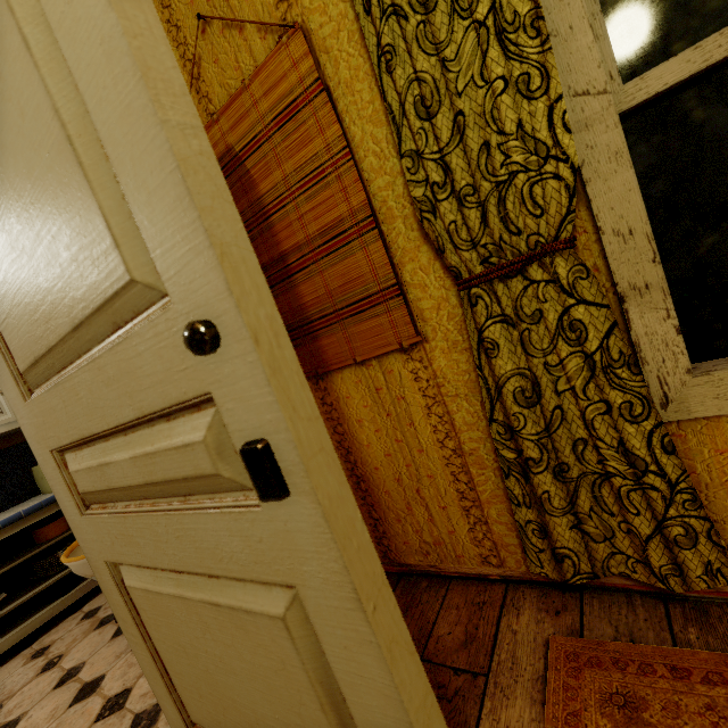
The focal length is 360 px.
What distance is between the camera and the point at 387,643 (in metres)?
0.58

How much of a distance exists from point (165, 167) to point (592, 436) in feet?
3.77

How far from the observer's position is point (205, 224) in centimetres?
50

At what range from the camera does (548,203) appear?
0.92 m

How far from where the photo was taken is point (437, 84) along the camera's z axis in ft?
3.17

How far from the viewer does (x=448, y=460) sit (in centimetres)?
140

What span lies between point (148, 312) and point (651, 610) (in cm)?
162

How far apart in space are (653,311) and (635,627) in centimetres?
95

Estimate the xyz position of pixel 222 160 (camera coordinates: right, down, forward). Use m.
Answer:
(-0.58, -0.84, 1.50)

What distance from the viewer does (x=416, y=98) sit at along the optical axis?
3.22ft

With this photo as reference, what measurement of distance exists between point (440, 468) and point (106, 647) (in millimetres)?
2161

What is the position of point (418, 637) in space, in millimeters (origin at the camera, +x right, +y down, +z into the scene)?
(200, 1013, 1348)

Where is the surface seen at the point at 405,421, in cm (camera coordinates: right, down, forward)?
(17, 23, 145)

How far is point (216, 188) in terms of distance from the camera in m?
0.53

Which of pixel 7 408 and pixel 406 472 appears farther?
pixel 7 408

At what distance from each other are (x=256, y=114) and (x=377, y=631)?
1.62 metres

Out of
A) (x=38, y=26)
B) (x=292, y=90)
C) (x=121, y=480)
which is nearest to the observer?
(x=38, y=26)

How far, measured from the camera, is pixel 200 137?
528 mm

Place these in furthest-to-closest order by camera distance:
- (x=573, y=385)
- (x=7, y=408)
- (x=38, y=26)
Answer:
(x=7, y=408) > (x=573, y=385) > (x=38, y=26)

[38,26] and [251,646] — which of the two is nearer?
[38,26]

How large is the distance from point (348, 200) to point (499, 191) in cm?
53

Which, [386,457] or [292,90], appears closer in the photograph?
[292,90]

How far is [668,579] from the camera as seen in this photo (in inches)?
39.9
